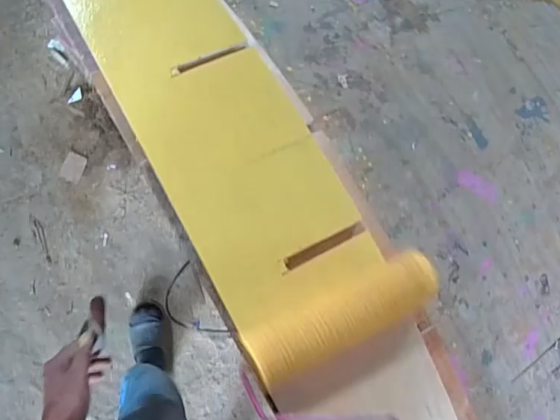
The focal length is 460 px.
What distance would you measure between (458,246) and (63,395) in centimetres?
56.1

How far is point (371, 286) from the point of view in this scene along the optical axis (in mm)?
488

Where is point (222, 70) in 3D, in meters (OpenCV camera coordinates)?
(-0.071, -0.189, 0.595)

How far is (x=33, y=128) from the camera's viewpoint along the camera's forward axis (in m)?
1.412

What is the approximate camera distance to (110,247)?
1349 mm

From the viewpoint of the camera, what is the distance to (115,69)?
22.61 inches

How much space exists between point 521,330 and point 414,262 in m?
0.272

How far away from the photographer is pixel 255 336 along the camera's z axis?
1.518 ft

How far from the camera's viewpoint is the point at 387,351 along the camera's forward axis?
0.521 m

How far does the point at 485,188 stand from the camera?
2.192 feet

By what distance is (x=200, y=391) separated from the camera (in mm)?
1268

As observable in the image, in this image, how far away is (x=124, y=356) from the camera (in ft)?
4.094

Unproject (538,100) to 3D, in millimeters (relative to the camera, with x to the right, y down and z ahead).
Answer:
(486, -224, 751)

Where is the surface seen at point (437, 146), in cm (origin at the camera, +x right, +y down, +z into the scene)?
(24.2, -10.3, 67.3)
